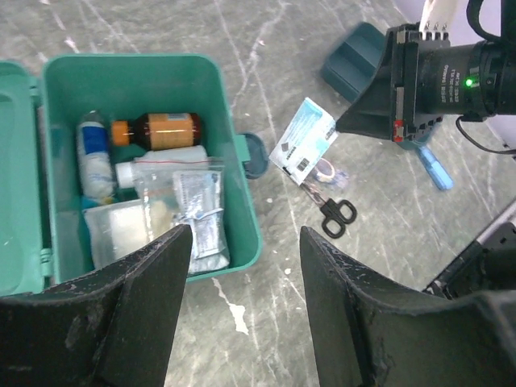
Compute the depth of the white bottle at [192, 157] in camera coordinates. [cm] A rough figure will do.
36 cm

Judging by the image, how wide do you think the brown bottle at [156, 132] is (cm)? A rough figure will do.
4 cm

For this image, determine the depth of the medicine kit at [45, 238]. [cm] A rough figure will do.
24 cm

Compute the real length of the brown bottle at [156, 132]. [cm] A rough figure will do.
10 cm

